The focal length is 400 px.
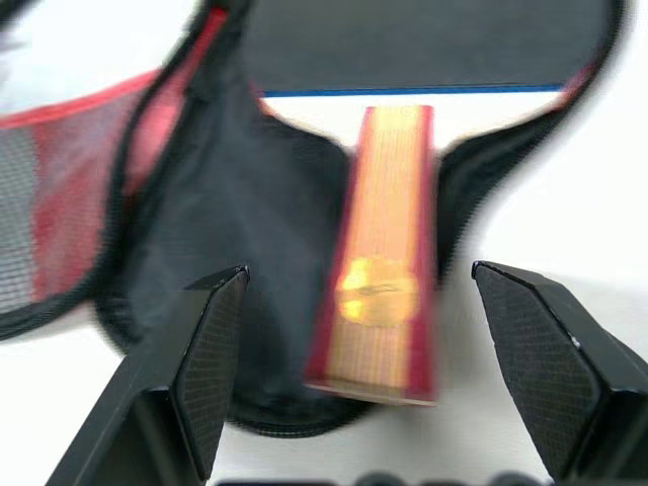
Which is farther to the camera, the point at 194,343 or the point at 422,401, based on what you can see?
the point at 422,401

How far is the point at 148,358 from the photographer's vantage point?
0.211ft

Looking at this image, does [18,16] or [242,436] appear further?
[18,16]

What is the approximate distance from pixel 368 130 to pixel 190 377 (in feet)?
0.34

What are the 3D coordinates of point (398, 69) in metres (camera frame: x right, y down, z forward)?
(0.033, -0.072, 0.164)

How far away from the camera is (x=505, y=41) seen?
0.521 ft

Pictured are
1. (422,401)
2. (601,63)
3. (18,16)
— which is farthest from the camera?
(18,16)

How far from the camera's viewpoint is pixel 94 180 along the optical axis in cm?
16.9

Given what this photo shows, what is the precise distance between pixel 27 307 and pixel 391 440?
13.6 cm

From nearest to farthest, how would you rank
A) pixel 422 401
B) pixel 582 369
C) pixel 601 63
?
pixel 582 369
pixel 422 401
pixel 601 63

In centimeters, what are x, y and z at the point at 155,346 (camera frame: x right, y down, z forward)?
(-2.8, 1.7, 6.7)

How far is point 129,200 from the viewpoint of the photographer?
0.16 metres

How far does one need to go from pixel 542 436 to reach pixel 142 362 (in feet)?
0.24

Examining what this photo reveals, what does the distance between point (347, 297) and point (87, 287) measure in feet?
0.32

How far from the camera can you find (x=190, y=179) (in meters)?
0.16

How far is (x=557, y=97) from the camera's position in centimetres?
14.7

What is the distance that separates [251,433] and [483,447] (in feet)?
0.21

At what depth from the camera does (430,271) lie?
11.4 cm

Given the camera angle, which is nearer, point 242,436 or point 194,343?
point 194,343

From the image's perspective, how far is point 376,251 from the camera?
112 mm

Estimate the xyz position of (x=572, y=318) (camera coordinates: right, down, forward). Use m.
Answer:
(0.045, 0.013, 0.070)

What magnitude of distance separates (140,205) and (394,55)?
0.398 feet

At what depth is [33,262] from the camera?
15.7 centimetres
